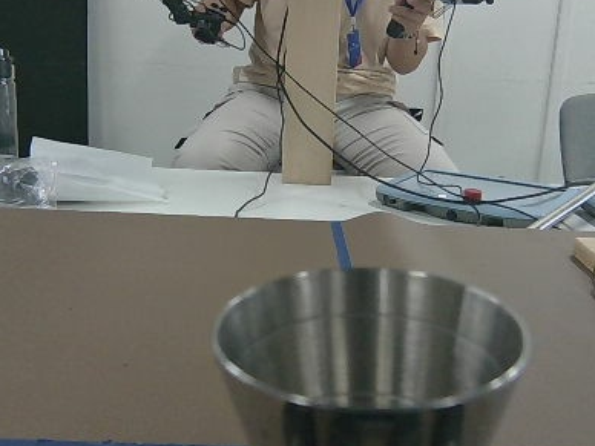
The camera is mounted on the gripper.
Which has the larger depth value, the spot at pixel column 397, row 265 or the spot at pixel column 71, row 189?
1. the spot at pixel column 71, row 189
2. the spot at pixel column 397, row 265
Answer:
1.
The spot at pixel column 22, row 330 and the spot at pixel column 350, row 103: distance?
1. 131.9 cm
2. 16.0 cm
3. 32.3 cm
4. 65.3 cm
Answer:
1.
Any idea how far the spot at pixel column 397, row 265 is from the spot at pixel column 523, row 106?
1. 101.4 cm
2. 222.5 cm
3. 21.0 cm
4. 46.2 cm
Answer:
2.
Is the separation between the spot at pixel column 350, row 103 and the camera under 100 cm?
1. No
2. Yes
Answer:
1.
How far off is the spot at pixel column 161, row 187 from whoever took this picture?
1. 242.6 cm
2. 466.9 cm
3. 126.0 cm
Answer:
3.
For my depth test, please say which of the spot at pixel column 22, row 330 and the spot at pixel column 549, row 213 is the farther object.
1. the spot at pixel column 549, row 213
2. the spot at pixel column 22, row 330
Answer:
1.
